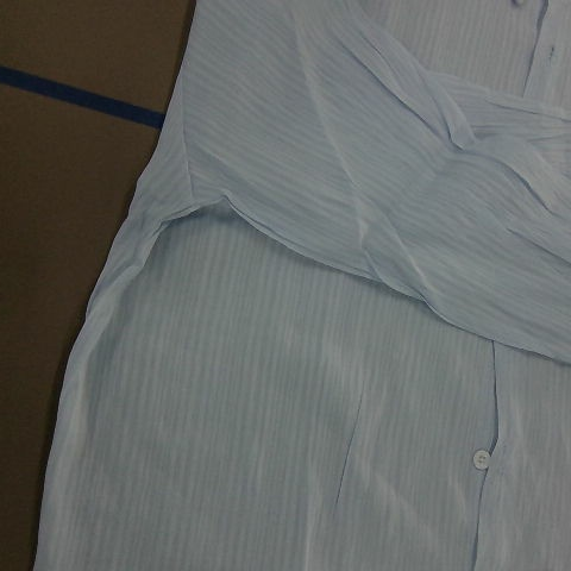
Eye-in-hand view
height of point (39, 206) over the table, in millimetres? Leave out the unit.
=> 0
